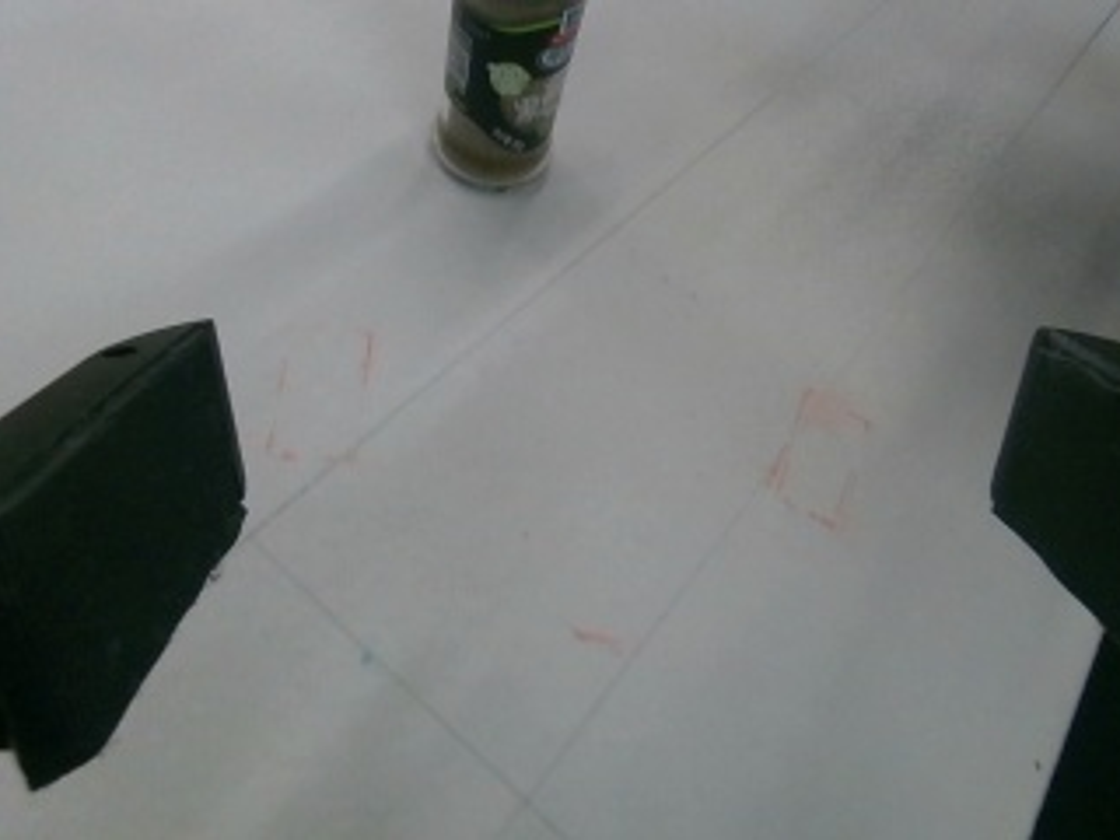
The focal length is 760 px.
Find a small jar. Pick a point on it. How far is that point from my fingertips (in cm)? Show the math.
Where the fingertips would meet: at (604, 387), depth: about 10.8 cm
Small jar: at (512, 43), depth: about 21.1 cm
Ahead = object depth - fingertip depth = 21.1 - 10.8 = 10.3 cm
Right of the fingertips: about -2.1 cm
Down from the fingertips: about -10.0 cm
Straight-line distance = sqrt(ahead^2 + right^2 + down^2) = sqrt(10.3^2 + (-2.1)^2 + (-10.0)^2) = 14.5 cm
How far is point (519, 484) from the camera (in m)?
0.211
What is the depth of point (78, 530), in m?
0.063
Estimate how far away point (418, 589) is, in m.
0.190
